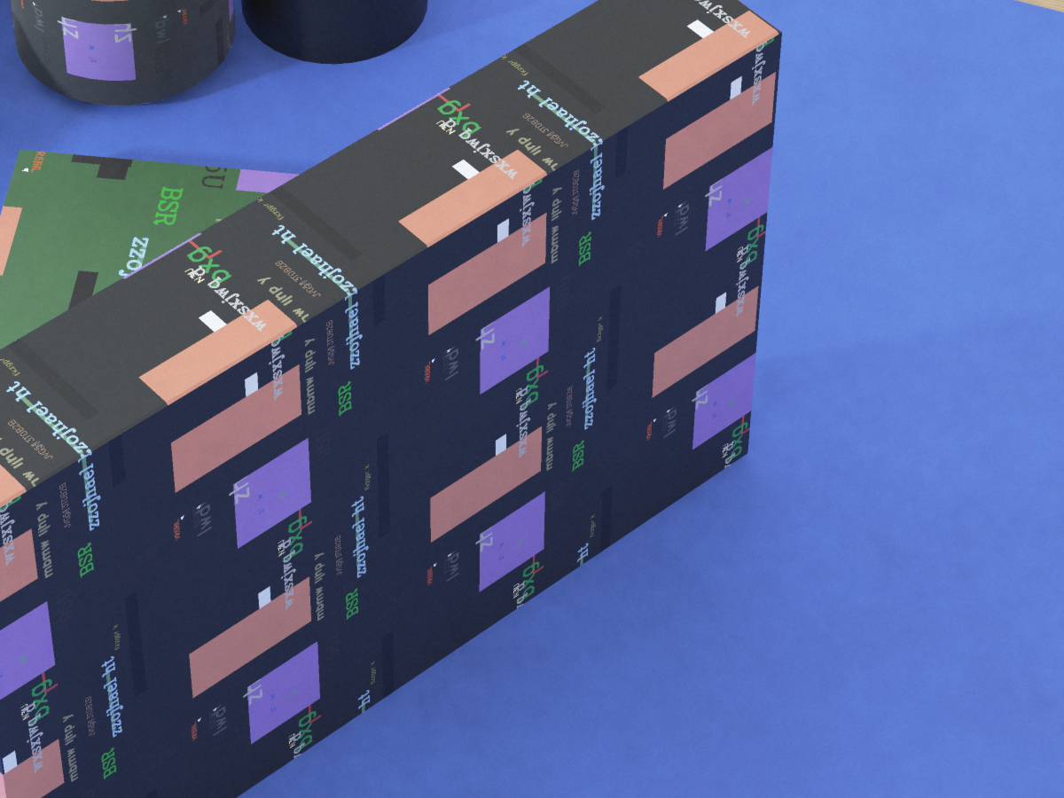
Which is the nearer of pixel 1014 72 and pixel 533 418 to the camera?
pixel 533 418

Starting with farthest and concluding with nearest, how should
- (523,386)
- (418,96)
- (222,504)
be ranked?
(418,96), (523,386), (222,504)

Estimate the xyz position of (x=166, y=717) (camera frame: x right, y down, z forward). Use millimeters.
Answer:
(-117, 102, 1220)

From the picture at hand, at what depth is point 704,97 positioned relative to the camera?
4.024ft

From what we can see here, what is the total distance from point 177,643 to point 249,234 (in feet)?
0.44

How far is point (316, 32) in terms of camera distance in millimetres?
1514

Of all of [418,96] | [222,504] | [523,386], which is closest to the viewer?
[222,504]

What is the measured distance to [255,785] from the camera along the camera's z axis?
1284mm

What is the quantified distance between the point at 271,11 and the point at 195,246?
0.37m

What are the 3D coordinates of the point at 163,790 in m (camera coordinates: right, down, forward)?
(-0.120, 0.128, 1.245)

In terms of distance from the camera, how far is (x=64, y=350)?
1.14 meters

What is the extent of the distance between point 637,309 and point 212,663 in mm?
187

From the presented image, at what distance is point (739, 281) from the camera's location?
1311 mm

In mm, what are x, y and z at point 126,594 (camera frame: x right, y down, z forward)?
(-124, 60, 1164)

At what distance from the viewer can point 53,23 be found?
58.13 inches

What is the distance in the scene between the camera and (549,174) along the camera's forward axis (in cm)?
119.0

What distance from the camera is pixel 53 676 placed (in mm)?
1163

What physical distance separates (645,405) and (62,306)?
23.4 cm

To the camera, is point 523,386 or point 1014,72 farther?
point 1014,72

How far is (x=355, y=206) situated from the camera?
3.864 ft

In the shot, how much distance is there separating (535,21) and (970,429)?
0.27 metres

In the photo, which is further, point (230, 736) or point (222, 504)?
point (230, 736)

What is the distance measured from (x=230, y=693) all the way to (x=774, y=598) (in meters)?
0.21
